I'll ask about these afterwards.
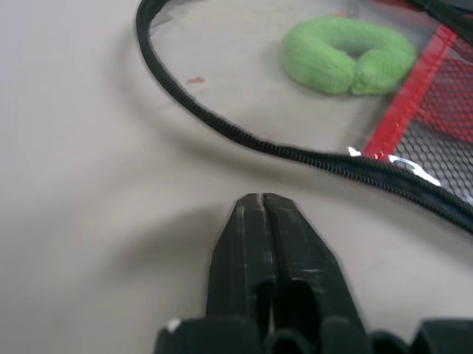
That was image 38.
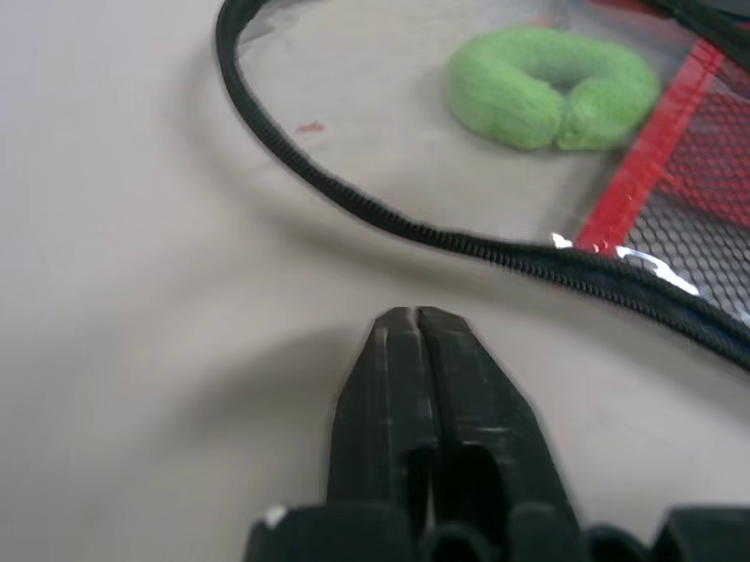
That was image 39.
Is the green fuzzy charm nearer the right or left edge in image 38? Right
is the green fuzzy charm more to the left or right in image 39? Right
